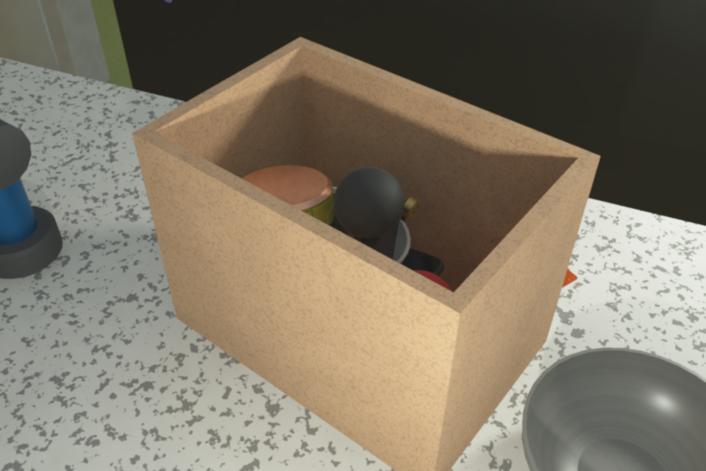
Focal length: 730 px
How far does the camera sit from the ball at [368, 202]?
(1) 83.7 centimetres
(2) 189.2 centimetres
(3) 125.9 centimetres
(4) 55.7 centimetres
Answer: 4
Can you tell how far the spot at [704, 344] is from the camera?
(1) 69.9 centimetres
(2) 35.9 centimetres
Answer: 1
distance from camera to the spot at [616, 425]?
(1) 11.3 centimetres
(2) 20.1 centimetres
(3) 35.4 centimetres
(4) 62.7 centimetres
Answer: 4
What distance separates the spot at [673, 353] from the camera?
(1) 69.1 centimetres
(2) 148.7 centimetres
Answer: 1
